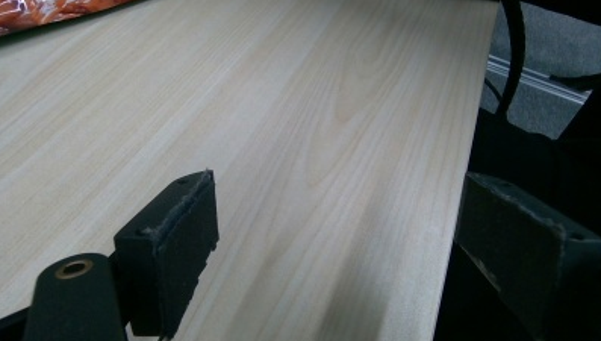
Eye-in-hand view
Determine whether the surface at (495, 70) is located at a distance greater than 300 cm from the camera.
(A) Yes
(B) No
(B) No
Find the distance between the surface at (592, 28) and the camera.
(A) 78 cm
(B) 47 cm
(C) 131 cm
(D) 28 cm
(C) 131 cm
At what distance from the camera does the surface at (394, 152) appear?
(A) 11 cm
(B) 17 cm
(B) 17 cm
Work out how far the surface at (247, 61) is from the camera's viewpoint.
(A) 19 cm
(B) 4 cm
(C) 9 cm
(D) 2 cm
(A) 19 cm
